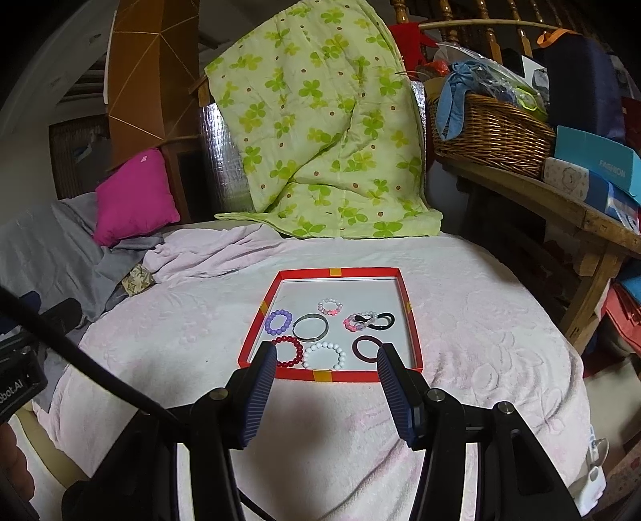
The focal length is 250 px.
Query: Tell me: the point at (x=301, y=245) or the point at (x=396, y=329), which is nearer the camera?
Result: the point at (x=396, y=329)
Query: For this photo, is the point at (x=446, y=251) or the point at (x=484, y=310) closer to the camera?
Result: the point at (x=484, y=310)
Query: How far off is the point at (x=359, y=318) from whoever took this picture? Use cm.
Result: ~41.7 centimetres
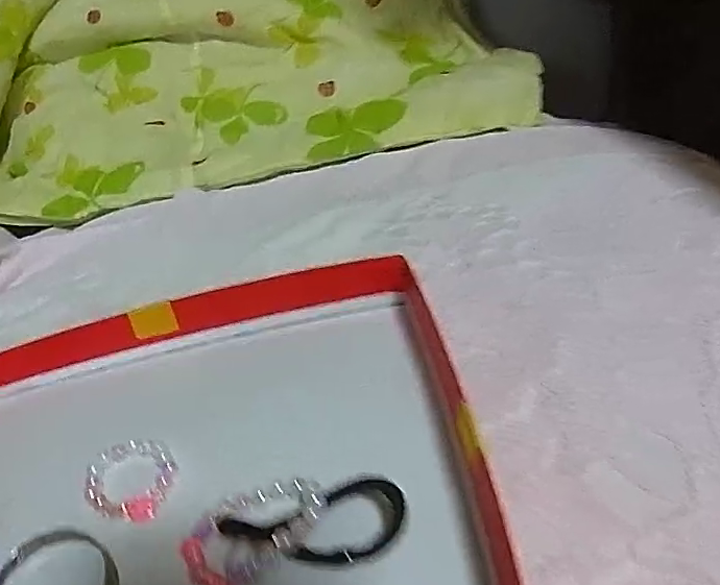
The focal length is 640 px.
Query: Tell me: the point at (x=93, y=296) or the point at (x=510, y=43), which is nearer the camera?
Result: the point at (x=93, y=296)
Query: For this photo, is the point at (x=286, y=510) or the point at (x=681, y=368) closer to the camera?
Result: the point at (x=286, y=510)
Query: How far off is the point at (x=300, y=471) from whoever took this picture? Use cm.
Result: ~25.3 centimetres
